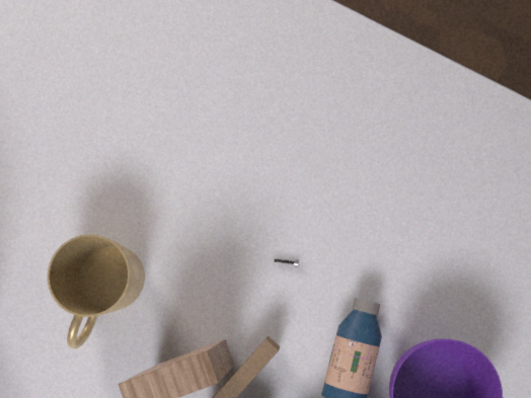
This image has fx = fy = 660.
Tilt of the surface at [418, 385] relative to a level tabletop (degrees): 0
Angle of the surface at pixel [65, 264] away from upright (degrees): 3
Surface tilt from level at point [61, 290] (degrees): 88
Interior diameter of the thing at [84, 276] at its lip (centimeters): 8
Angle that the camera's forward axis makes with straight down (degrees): 9
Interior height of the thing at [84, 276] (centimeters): 8
